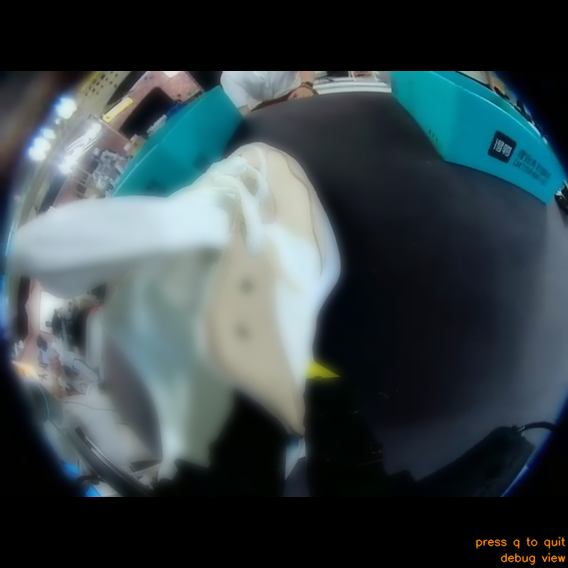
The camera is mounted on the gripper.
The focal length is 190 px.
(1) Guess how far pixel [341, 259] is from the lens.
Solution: 186 mm
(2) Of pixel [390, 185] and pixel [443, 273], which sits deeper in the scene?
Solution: pixel [390, 185]
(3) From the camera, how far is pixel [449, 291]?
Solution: 143 mm
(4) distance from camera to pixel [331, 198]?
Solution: 204 mm
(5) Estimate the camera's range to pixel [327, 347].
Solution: 172 mm
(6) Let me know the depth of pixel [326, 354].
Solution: 171 mm
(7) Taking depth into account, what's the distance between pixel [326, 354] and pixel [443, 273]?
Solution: 147 mm
